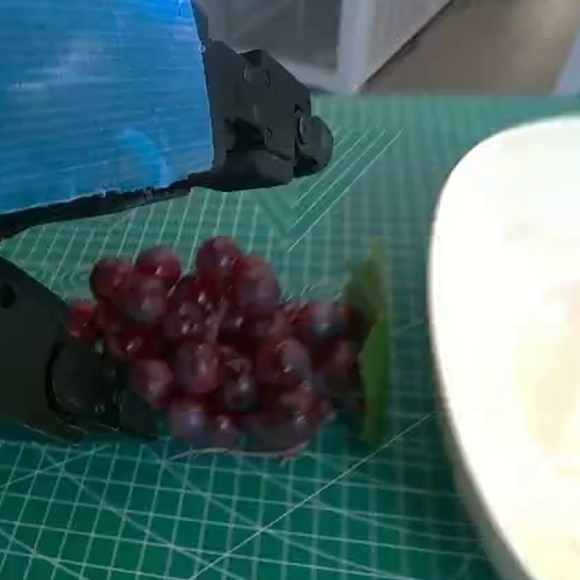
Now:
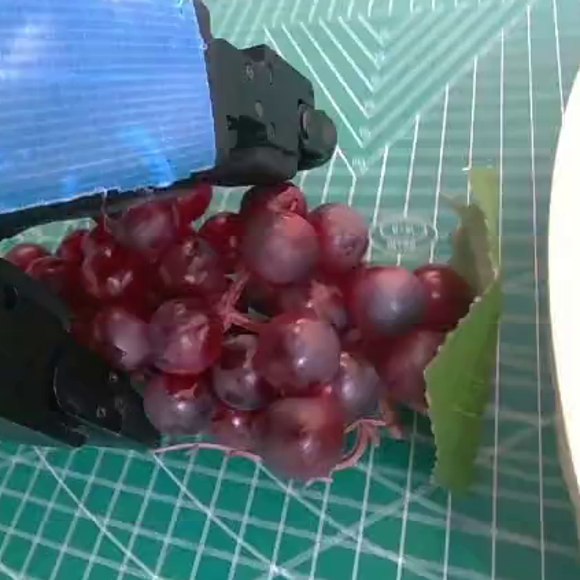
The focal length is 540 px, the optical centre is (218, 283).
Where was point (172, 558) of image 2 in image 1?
[183, 530]
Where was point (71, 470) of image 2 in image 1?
[89, 476]
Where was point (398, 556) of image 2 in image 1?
[342, 509]
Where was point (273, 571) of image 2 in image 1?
[259, 530]
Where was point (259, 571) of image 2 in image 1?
[249, 531]
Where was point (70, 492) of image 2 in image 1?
[91, 493]
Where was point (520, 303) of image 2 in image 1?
[405, 343]
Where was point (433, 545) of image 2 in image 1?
[364, 499]
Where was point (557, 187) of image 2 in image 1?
[431, 269]
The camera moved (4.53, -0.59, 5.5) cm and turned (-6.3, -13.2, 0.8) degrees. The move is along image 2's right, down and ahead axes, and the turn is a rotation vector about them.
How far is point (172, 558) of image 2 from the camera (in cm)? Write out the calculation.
Match in image 1: (183, 530)
Lens distortion: small
Corrected for the turn = (183, 530) rotated by (6.3, 13.2, -0.8) degrees = (310, 463)
Disparity in x = 310 - 172 = 138 px
Pixels from centre = 310 - 218 = 92 px
Depth = (focal length · move right - pixels from centre · move ahead) / disparity = (540 · 4.53 - 92 · 5.5) / 138 = (2446.2 - 506) / 138 = 1940.2 / 138 = 14.1 cm
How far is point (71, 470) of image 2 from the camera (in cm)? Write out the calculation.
Match in image 1: (89, 476)
Lens distortion: small
Corrected for the turn = (89, 476) rotated by (6.3, 13.2, -0.8) degrees = (220, 408)
Disparity in x = 220 - 71 = 149 px
Pixels from centre = 220 - 218 = 2 px
Depth = (focal length · move right - pixels from centre · move ahead) / disparity = (540 · 4.53 - 2 · 5.5) / 149 = (2446.2 - 11) / 149 = 2435.2 / 149 = 16.3 cm
